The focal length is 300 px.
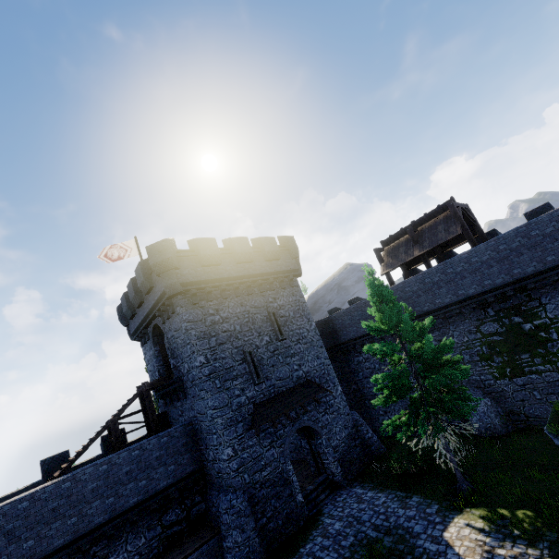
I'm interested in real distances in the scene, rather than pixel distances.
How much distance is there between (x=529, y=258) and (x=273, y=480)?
18102 millimetres

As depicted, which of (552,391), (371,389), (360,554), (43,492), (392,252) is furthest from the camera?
(371,389)

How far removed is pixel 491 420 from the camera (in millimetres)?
17287

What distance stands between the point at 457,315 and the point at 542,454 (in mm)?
7896

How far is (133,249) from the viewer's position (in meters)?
22.8

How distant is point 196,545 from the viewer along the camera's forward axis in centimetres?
1402

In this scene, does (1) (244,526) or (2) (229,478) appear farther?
(2) (229,478)

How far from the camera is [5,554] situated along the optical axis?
37.9 feet

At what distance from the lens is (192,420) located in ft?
57.3

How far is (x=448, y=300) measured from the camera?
62.0ft

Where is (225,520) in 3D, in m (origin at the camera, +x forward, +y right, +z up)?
(13.76, -2.57, -11.45)

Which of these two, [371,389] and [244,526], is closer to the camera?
[244,526]

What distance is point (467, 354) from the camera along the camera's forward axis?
743 inches

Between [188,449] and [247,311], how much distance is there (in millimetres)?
8667

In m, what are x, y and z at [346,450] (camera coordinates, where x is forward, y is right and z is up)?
(19.24, 4.40, -11.29)

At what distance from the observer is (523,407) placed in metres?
17.0

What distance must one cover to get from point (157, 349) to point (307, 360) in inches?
426

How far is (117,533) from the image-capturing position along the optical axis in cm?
1402

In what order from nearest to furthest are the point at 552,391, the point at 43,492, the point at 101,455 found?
1. the point at 43,492
2. the point at 552,391
3. the point at 101,455

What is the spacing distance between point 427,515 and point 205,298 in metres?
15.0

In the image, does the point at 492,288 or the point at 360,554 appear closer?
the point at 360,554

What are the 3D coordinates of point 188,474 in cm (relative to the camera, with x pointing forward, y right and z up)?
(1626, -509, -1092)

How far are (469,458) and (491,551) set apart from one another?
5996 millimetres
